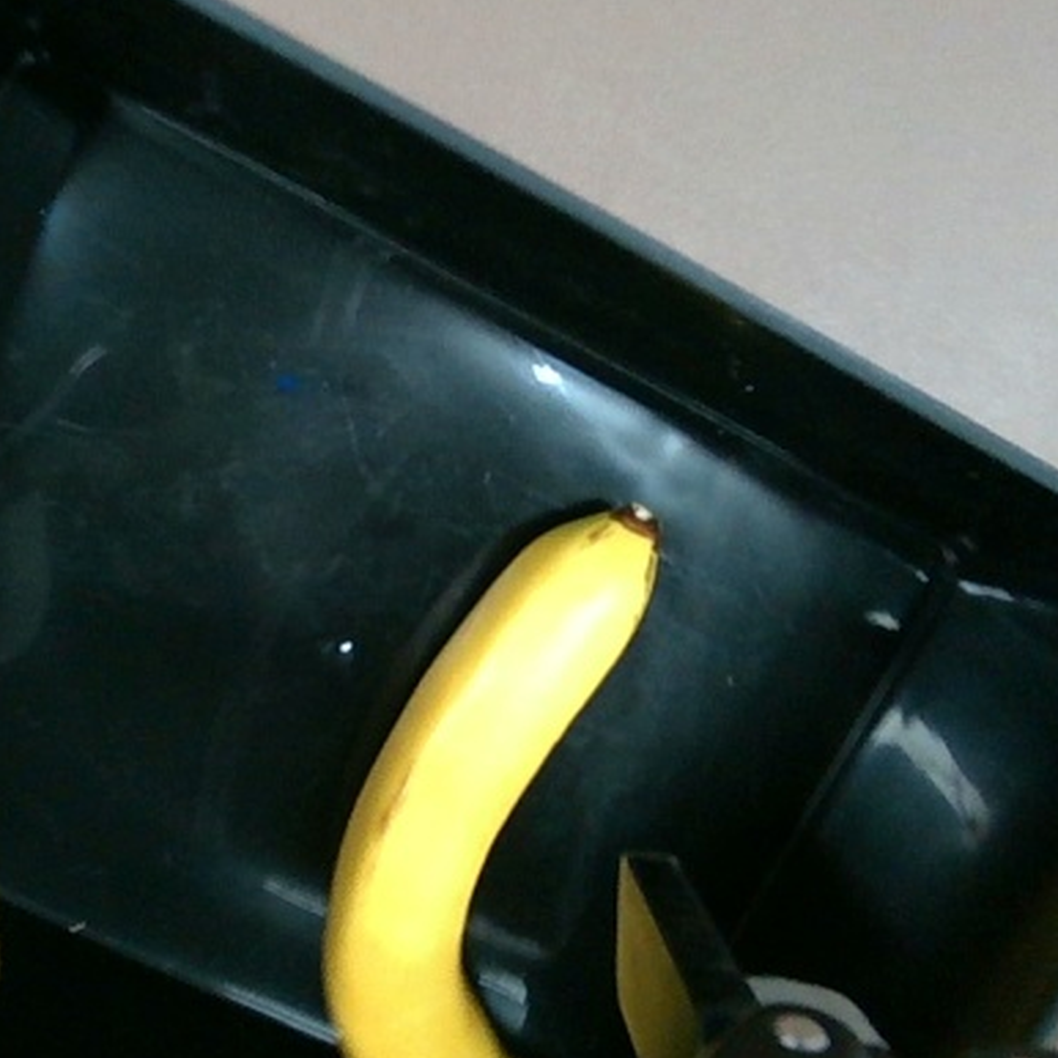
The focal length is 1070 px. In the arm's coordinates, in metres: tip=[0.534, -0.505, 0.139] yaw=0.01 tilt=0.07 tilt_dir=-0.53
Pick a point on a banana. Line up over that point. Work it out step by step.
Banana: pixel (470, 864)
Going straight down, the gripper lands at: (309, 671)
Offset right in the picture ≈ 0.041 m
Offset up in the picture ≈ -0.043 m
Picture right, in the arm's axes = (cos(yaw), sin(yaw)) = (cos(0.01), sin(0.01)) = (1.000, 0.010)
Picture up, in the arm's axes = (-sin(yaw), cos(yaw)) = (-0.010, 1.000)
Move = offset right × picture right + offset up × picture up = 0.041 × (1.000, 0.010) + (-0.043) × (-0.010, 1.000) = (0.041, -0.043) m
New position = tip + move = (0.534, -0.505) + (0.041, -0.043) = (0.575, -0.548) m
Length of the move = √(0.041² + (-0.043)²) = 0.059 m
Already lined up (within 0.02 m)? 0.059 ≥ 0.02, so no
